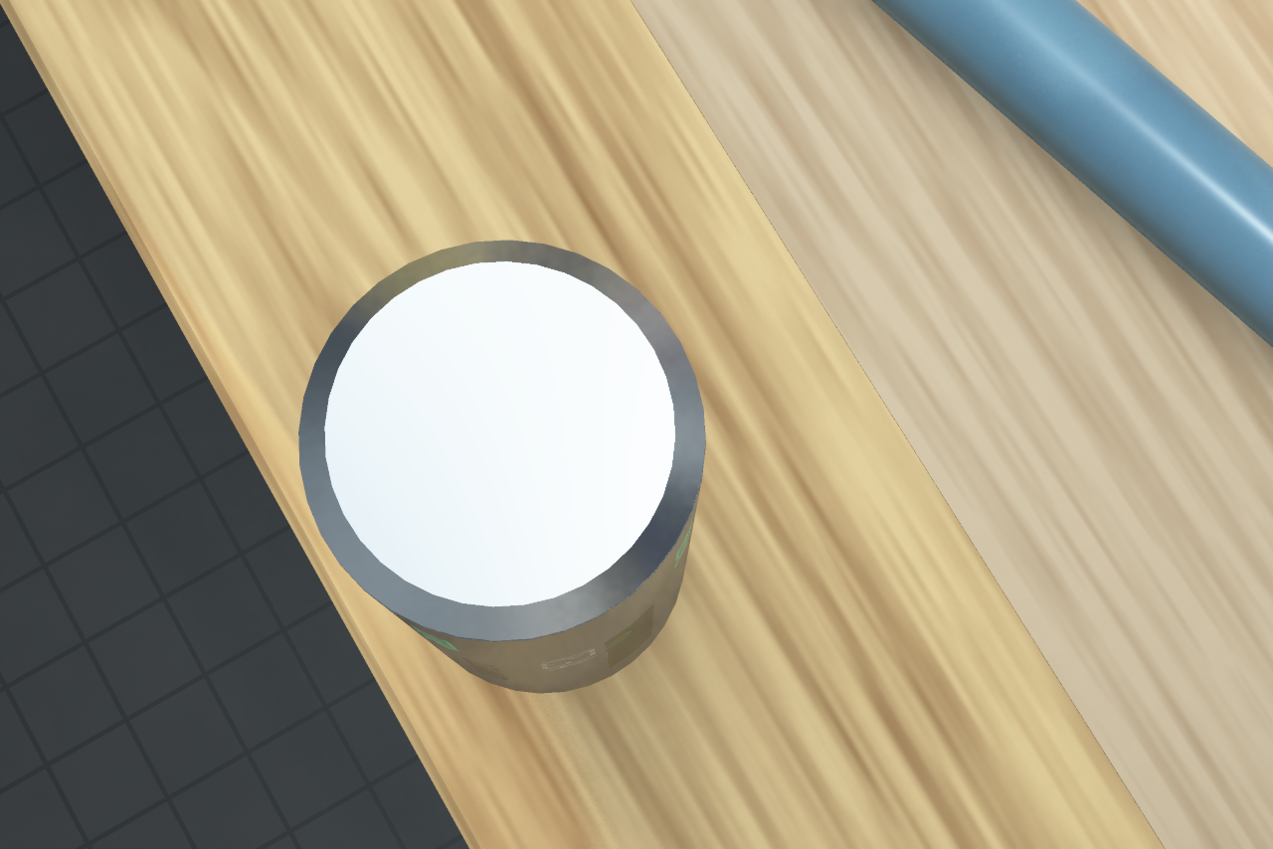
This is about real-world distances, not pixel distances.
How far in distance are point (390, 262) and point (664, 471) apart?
15.7 centimetres

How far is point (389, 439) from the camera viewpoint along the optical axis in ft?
0.891

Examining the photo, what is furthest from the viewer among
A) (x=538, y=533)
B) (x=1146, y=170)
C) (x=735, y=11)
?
(x=735, y=11)

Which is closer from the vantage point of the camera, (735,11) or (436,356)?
(436,356)

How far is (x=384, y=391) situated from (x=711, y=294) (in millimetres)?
149

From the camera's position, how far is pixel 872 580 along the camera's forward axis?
1.321ft

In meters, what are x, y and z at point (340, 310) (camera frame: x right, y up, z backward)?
(-0.058, 0.022, -0.412)

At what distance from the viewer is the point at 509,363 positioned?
0.273m

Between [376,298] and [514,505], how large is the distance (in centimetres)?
3.3

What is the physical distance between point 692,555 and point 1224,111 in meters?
0.137

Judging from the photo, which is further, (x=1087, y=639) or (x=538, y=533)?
(x=1087, y=639)

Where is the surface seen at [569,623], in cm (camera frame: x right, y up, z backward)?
(-0.9, -2.5, -27.1)

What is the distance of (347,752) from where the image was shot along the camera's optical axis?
3.853ft

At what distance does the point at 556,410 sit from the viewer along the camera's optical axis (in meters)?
0.272

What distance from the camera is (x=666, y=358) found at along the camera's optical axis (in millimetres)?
275

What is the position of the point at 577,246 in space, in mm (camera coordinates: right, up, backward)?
(-12, 35, -414)

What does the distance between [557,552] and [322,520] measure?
0.031 metres

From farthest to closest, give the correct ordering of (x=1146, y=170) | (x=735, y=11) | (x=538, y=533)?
(x=735, y=11), (x=1146, y=170), (x=538, y=533)

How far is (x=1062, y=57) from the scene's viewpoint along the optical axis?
15.51 inches

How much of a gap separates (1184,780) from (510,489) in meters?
0.182

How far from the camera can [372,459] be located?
271mm

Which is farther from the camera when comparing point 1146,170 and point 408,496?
point 1146,170

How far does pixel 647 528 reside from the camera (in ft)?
0.885
